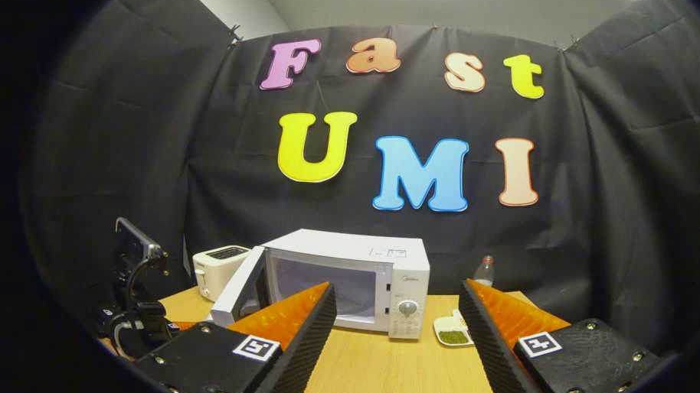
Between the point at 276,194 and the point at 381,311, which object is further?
the point at 276,194

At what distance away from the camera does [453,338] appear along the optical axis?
472mm

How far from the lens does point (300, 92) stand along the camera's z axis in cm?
94.5

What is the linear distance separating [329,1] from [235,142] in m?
2.008

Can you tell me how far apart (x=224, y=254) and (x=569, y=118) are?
1452 mm

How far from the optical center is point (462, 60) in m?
0.822

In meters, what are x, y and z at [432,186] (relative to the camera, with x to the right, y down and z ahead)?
(0.294, -0.038, 0.840)

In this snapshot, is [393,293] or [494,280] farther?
[494,280]

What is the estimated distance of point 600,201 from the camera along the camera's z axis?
1.862 ft

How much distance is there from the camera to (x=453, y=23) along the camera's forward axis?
1.740m

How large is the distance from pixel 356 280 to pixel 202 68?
1.311 meters

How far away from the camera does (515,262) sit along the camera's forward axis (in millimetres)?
736

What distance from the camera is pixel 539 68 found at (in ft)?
2.396

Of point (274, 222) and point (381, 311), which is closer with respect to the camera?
point (381, 311)

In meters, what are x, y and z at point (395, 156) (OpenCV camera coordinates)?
(0.163, -0.165, 0.863)

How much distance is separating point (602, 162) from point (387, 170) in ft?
2.918

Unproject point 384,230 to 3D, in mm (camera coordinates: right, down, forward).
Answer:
(120, 139, 863)

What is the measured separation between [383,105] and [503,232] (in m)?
0.722

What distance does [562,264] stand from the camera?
2.173ft

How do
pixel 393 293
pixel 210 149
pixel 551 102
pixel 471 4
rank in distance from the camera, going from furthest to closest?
pixel 471 4
pixel 210 149
pixel 551 102
pixel 393 293

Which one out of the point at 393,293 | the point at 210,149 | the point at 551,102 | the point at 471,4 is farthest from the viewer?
the point at 471,4

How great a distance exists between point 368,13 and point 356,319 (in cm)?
276.4

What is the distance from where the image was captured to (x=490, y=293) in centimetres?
11.5
